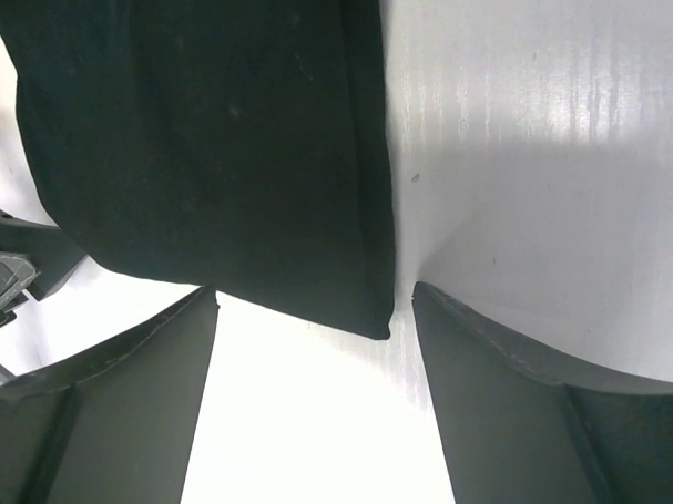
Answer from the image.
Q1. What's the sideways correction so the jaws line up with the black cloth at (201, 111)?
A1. Probably 4.8 centimeters to the left.

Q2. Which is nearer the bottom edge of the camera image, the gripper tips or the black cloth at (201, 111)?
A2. The gripper tips are closer to the bottom edge than the black cloth at (201, 111).

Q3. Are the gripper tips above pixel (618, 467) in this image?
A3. Yes.

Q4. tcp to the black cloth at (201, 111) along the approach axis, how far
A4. About 7.7 centimeters.

